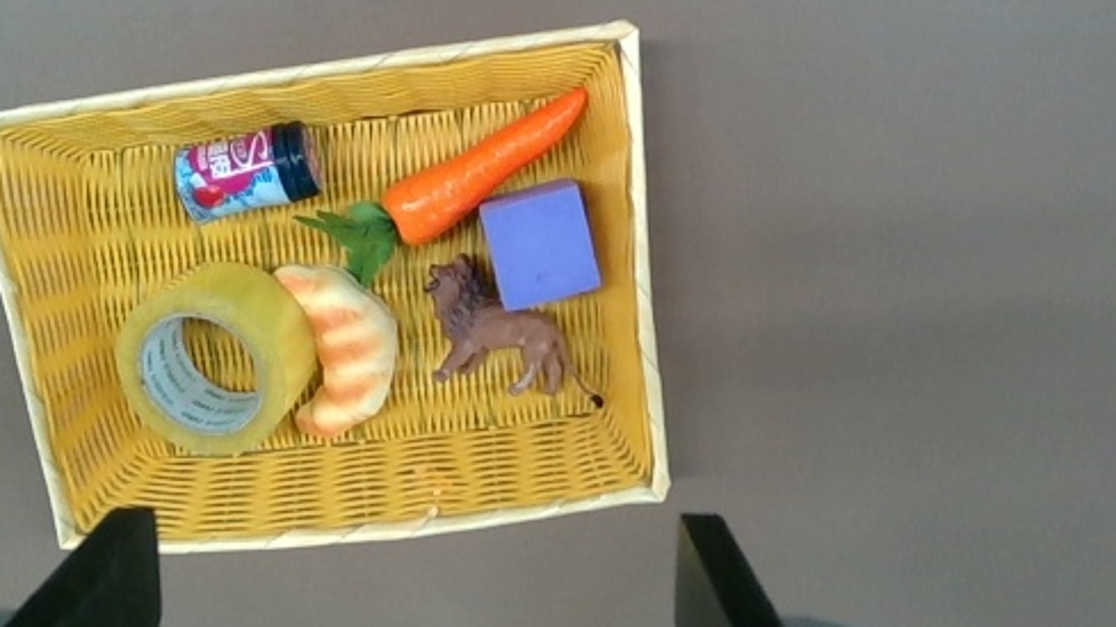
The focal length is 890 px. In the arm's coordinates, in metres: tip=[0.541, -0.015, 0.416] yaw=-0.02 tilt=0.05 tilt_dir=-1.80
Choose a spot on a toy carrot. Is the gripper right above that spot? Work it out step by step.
Toy carrot: at (425, 204)
Spot straight below the gripper: (467, 209)
Gap right in the picture ~ -0.024 m
Gap up in the picture ~ 0.005 m
Picture right, in the arm's axes = (cos(yaw), sin(yaw)) = (cos(-0.02), sin(-0.02)) = (1.000, -0.020)
Picture up, in the arm's axes = (-sin(yaw), cos(yaw)) = (0.020, 1.000)
Move = gap right * picture right + gap up * picture up = -0.024 * (1.000, -0.020) + 0.005 * (0.020, 1.000) = (-0.024, 0.005) m
Goal = tip + move = (0.541, -0.015) + (-0.024, 0.005) = (0.517, -0.010) m
Length of the move = sqrt((-0.024)**2 + 0.005**2) = 0.025 m
Lined up (within 0.02 m)? 0.025 >= 0.02, so no
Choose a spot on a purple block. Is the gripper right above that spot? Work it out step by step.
Purple block: at (537, 231)
Spot straight below the gripper: (467, 209)
Gap right in the picture ~ 0.041 m
Gap up in the picture ~ -0.010 m
Picture right, in the arm's axes = (cos(yaw), sin(yaw)) = (cos(-0.02), sin(-0.02)) = (1.000, -0.020)
Picture up, in the arm's axes = (-sin(yaw), cos(yaw)) = (0.020, 1.000)
Move = gap right * picture right + gap up * picture up = 0.041 * (1.000, -0.020) + (-0.010) * (0.020, 1.000) = (0.041, -0.011) m
Goal = tip + move = (0.541, -0.015) + (0.041, -0.011) = (0.582, -0.026) m
Length of the move = sqrt(0.041**2 + (-0.011)**2) = 0.042 m
Lined up (within 0.02 m)? 0.042 >= 0.02, so no
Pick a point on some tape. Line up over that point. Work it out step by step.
Tape: at (176, 402)
Spot straight below the gripper: (467, 209)
Gap right in the picture ~ -0.186 m
Gap up in the picture ~ -0.121 m
Picture right, in the arm's axes = (cos(yaw), sin(yaw)) = (cos(-0.02), sin(-0.02)) = (1.000, -0.020)
Picture up, in the arm's axes = (-sin(yaw), cos(yaw)) = (0.020, 1.000)
Move = gap right * picture right + gap up * picture up = -0.186 * (1.000, -0.020) + (-0.121) * (0.020, 1.000) = (-0.188, -0.117) m
Goal = tip + move = (0.541, -0.015) + (-0.188, -0.117) = (0.353, -0.132) m
Length of the move = sqrt((-0.188)**2 + (-0.117)**2) = 0.221 m
Lined up already (within 0.02 m)? 0.221 >= 0.02, so no
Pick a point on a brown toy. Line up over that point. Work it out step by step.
Brown toy: at (471, 313)
Spot straight below the gripper: (467, 209)
Gap right in the picture ~ 0.001 m
Gap up in the picture ~ -0.067 m
Picture right, in the arm's axes = (cos(yaw), sin(yaw)) = (cos(-0.02), sin(-0.02)) = (1.000, -0.020)
Picture up, in the arm's axes = (-sin(yaw), cos(yaw)) = (0.020, 1.000)
Move = gap right * picture right + gap up * picture up = 0.001 * (1.000, -0.020) + (-0.067) * (0.020, 1.000) = (0.000, -0.067) m
Goal = tip + move = (0.541, -0.015) + (0.000, -0.067) = (0.541, -0.082) m
Length of the move = sqrt(0.000**2 + (-0.067)**2) = 0.067 m
Lined up already (within 0.02 m)? 0.067 >= 0.02, so no
